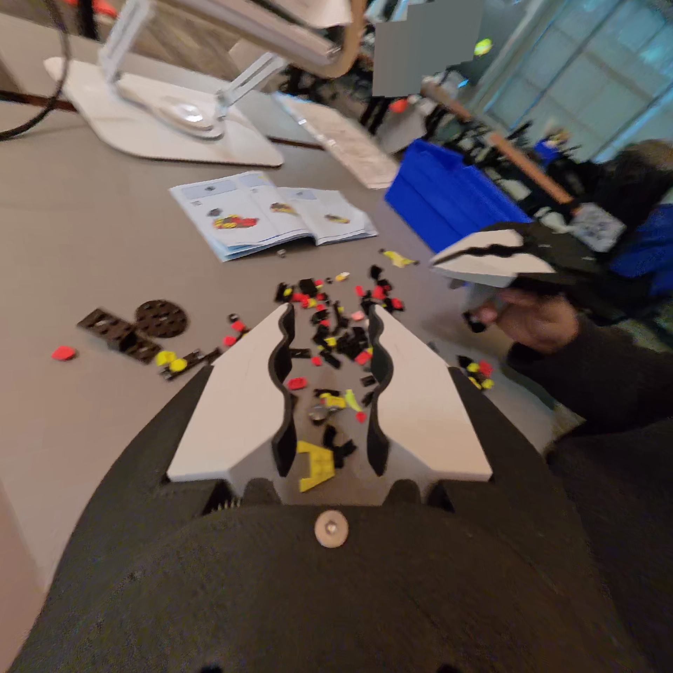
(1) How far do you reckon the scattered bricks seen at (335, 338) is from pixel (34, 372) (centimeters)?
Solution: about 20.2 cm
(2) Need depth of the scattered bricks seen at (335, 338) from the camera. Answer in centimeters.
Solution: about 27.1 cm
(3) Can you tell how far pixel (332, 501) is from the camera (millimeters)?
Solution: about 187 mm
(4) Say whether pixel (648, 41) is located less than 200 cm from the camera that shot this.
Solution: no
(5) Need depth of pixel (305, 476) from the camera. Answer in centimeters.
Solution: about 18.8 cm
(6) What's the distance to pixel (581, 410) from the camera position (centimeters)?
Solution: about 34.8 cm
